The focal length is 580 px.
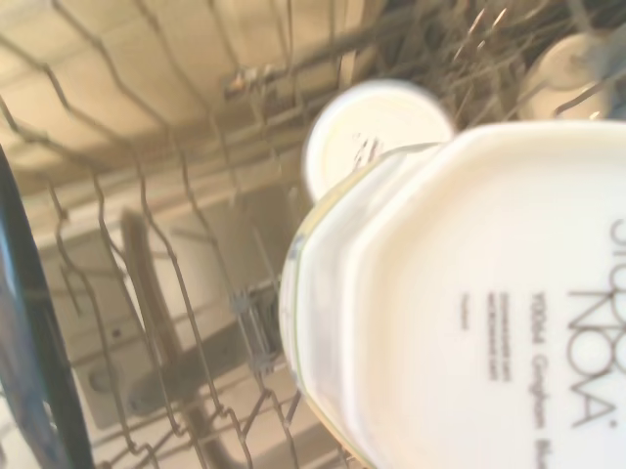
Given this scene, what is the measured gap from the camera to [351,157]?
13.51 inches

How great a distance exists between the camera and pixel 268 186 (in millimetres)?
481

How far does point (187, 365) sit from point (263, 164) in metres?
0.175

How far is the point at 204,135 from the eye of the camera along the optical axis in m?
0.483

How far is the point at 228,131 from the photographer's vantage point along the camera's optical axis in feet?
1.585

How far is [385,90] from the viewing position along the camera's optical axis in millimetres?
338

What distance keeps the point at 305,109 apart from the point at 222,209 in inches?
4.18

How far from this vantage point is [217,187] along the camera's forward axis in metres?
0.481

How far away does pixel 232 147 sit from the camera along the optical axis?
0.483 meters

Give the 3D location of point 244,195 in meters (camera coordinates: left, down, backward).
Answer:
(0.064, -0.035, -0.481)

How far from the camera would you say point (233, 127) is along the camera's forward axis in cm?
48.3

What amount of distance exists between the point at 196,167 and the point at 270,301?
127 millimetres

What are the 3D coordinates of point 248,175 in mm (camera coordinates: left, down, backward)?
(60, -52, -482)

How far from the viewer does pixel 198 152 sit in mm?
482

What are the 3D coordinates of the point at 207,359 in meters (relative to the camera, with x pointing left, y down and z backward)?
(0.092, 0.098, -0.476)
